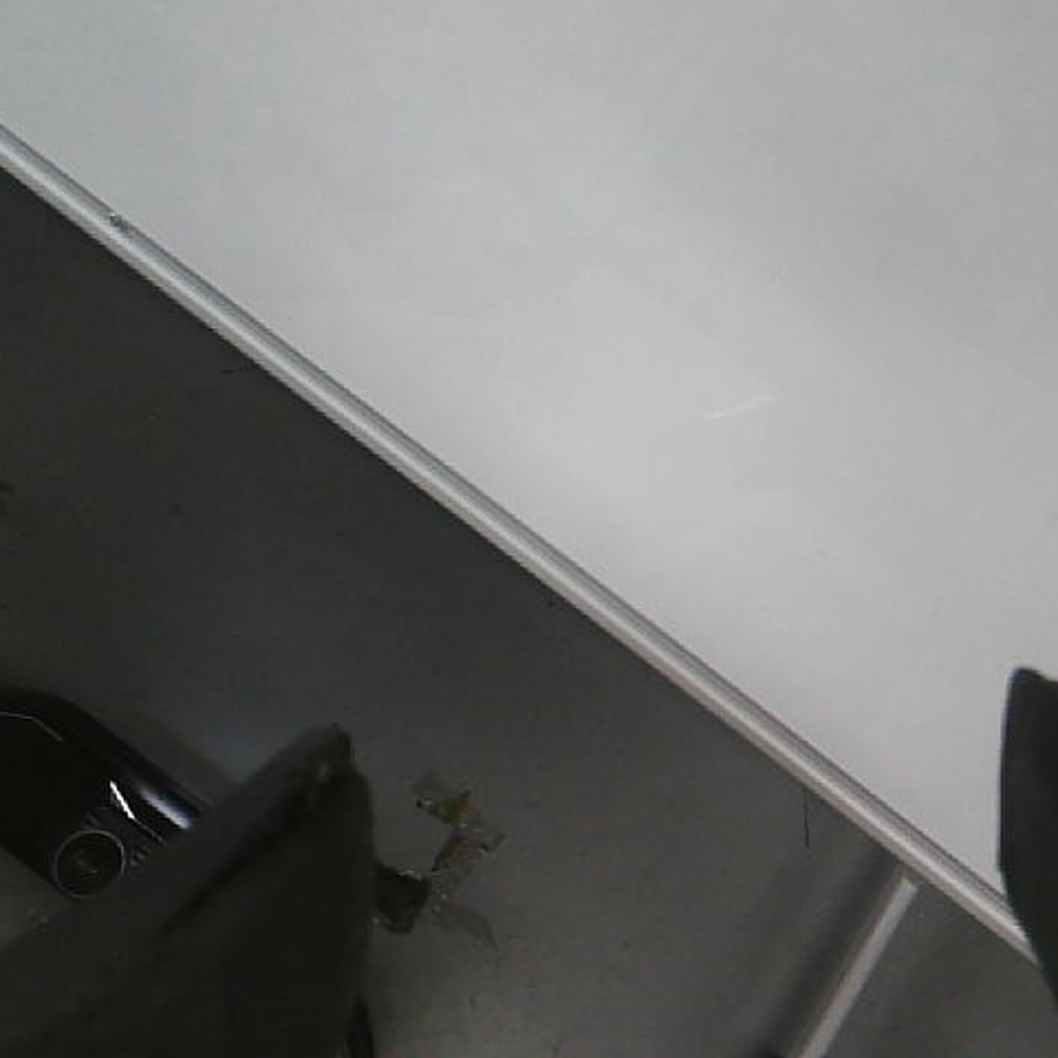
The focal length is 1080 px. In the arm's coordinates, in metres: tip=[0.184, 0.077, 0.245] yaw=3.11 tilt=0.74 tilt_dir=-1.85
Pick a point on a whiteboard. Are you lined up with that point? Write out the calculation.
Whiteboard: at (895, 351)
Going straight down, the gripper lands at: (464, 901)
Offset right in the image: about 0.105 m
Offset up in the image: about 0.151 m
Image right, in the arm's axes = (cos(yaw), sin(yaw)) = (cos(3.11), sin(3.11)) = (-1.000, 0.032)
Image up, in the arm's axes = (-sin(yaw), cos(yaw)) = (-0.032, -1.000)
Move = offset right * image right + offset up * image up = 0.105 * (-1.000, 0.032) + 0.151 * (-0.032, -1.000) = (-0.110, -0.148) m
Target = tip + move = (0.184, 0.077) + (-0.110, -0.148) = (0.074, -0.071) m
Length of the move = sqrt((-0.110)^2 + (-0.148)^2) = 0.184 m
Lined up (within 0.02 m)? 0.184 >= 0.02, so no
